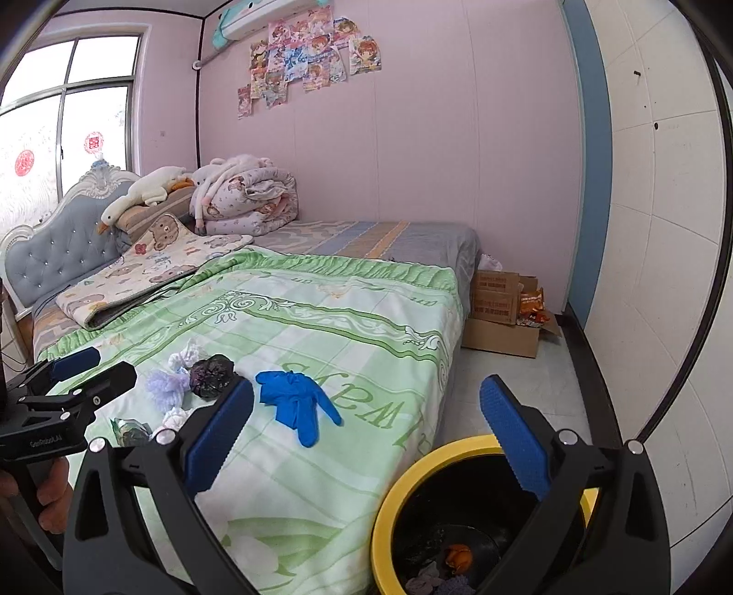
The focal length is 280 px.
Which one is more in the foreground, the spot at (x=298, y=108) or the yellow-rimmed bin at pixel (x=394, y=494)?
The yellow-rimmed bin at pixel (x=394, y=494).
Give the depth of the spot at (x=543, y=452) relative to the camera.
0.06 metres.
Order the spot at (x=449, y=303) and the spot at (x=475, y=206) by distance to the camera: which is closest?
The spot at (x=449, y=303).
